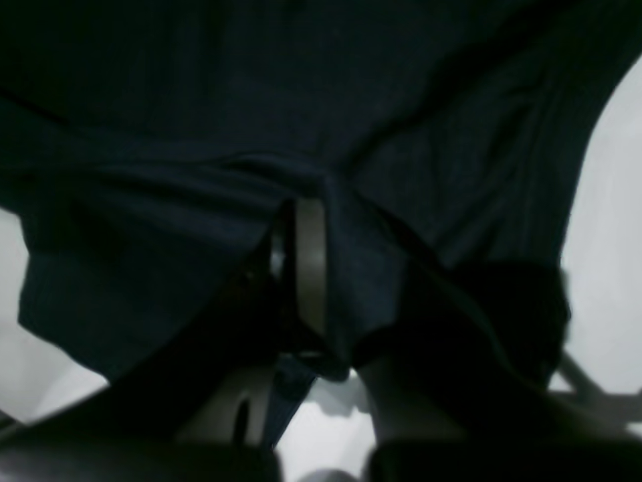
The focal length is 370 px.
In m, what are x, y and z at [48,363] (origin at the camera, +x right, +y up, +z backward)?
(-0.186, -0.084, -0.246)

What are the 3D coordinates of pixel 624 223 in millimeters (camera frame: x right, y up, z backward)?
(146, 8, -177)

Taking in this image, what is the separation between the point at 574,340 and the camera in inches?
7.19

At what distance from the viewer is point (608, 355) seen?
0.182m

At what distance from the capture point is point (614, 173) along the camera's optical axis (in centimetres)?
17.6

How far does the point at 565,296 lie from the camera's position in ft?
0.593

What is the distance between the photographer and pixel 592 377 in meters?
0.184

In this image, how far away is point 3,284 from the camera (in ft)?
0.816

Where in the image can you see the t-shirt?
[222, 101]

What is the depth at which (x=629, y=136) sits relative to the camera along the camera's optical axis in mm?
174

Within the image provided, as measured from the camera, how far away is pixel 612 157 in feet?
0.575
